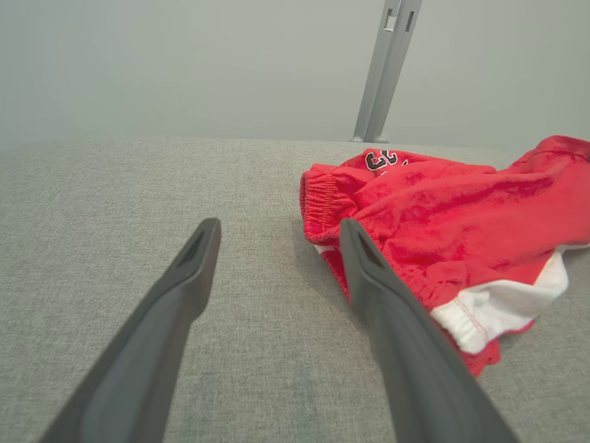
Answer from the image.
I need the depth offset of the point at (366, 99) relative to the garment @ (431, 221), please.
46.6 cm
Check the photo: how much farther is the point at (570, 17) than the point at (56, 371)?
48.5 cm
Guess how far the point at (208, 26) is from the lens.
51.8 cm
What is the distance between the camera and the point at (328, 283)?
20.0 cm
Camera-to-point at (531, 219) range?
21.6 cm
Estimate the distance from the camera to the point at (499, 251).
19.3 cm
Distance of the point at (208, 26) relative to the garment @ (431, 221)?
53.5 cm
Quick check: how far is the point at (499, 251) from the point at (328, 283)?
10.6 cm
